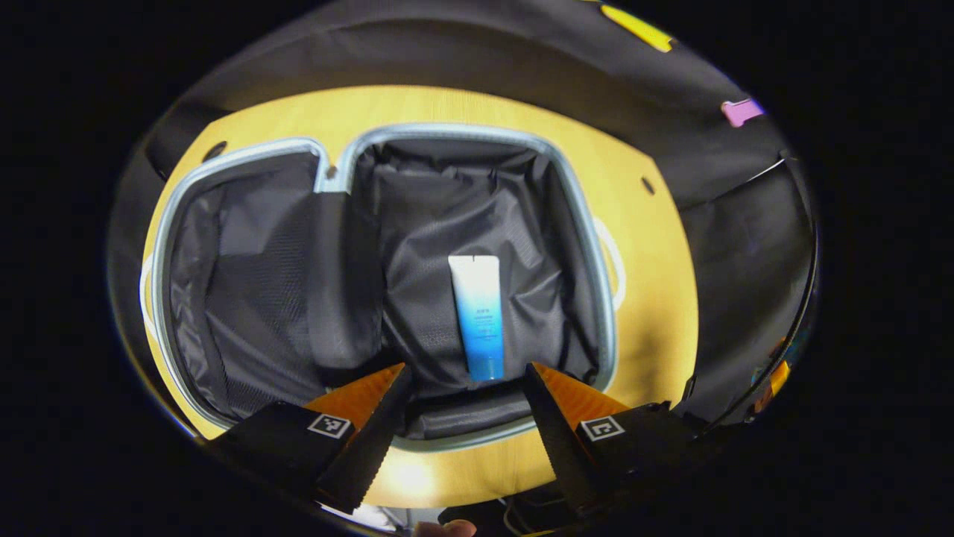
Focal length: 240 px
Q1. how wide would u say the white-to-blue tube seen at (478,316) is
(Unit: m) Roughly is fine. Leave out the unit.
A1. 0.04

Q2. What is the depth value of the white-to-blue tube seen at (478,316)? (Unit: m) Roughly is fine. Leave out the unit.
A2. 0.20

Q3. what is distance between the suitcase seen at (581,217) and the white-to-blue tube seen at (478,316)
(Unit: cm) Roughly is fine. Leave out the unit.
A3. 14

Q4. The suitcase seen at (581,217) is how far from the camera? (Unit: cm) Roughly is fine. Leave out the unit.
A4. 20

